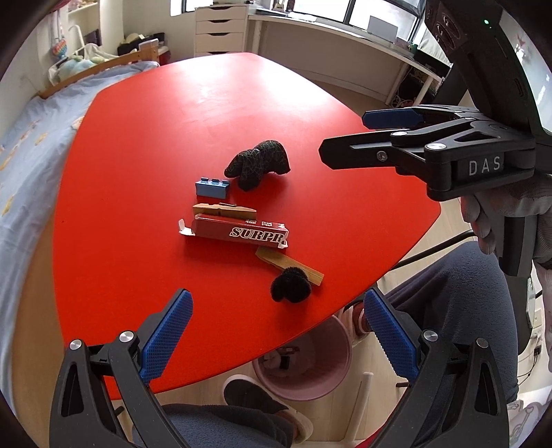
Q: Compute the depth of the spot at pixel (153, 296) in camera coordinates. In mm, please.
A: 146 millimetres
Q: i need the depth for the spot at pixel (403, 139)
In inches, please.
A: 2.8 inches
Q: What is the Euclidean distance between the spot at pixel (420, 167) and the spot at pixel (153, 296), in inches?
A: 7.5 inches
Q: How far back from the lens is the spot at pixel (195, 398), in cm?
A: 43.3 centimetres
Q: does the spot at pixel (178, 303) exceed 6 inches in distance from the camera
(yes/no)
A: no
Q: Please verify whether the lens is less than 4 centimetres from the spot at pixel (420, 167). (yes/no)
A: no
